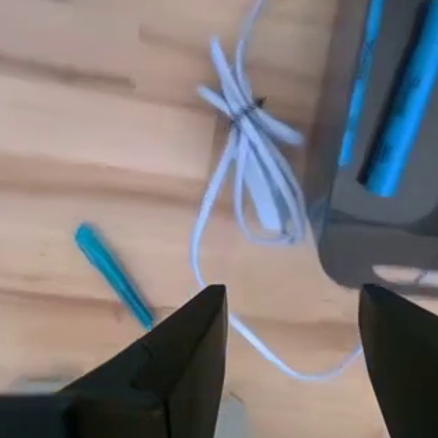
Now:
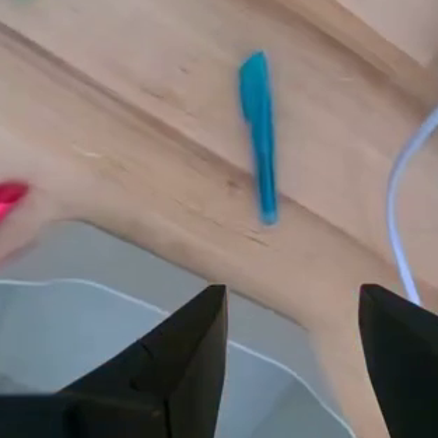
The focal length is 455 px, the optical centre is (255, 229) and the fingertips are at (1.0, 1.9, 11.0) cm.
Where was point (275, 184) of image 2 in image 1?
[143, 303]
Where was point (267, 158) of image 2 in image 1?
[125, 288]
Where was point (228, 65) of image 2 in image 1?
[69, 238]
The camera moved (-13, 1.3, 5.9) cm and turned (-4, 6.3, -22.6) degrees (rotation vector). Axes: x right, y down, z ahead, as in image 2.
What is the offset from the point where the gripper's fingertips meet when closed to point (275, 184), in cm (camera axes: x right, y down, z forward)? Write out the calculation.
In image 1: (143, 303)
Lens distortion: small
With the camera's turn undone = (143, 303) rotated by (4, -6.3, 22.6) degrees = (76, 214)
Shift in x = 76 - 275 = -199 px
Pixels from centre = 76 - 255 = -179 px
Depth = (focal length * move right - pixels from centre * move ahead) / shift = (455 * (-13) - (-179) * 5.9) / (-199) = (-5915 - (-1056.1)) / (-199) = -4858.9 / (-199) = 24.4 cm
Right of the camera = (x - centre x) * depth / focal length = (275 - 255) * 24.4 / 455 = 1.1 cm
Down from the camera = (y - centre y) * depth / focal length = (184 - 229) * 24.4 / 455 = -2.4 cm
From the fingertips = (right, down, depth) - fingertips = (1.1, -2.4, 24.4) - (1.0, 1.9, 11.0) = (0.1, -4.3, 13.4) cm
Between the fingers? no
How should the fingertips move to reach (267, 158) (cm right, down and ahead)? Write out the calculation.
In image 1: (125, 288)
Lens distortion: small
With the camera's turn undone = (125, 288) rotated by (4, -6.3, 22.6) degrees = (63, 192)
Shift in x = 63 - 267 = -204 px
Pixels from centre = 63 - 255 = -192 px
Depth = (focal length * move right - pixels from centre * move ahead) / shift = (455 * (-13) - (-192) * 5.9) / (-204) = (-5915 - (-1132.8)) / (-204) = -4782.2 / (-204) = 23.4 cm
Right of the camera = (x - centre x) * depth / focal length = (267 - 255) * 23.4 / 455 = 0.6 cm
Down from the camera = (y - centre y) * depth / focal length = (158 - 229) * 23.4 / 455 = -3.7 cm
From the fingertips = (right, down, depth) - fingertips = (0.6, -3.7, 23.4) - (1.0, 1.9, 11.0) = (-0.4, -5.6, 12.4) cm
Between the fingers? no
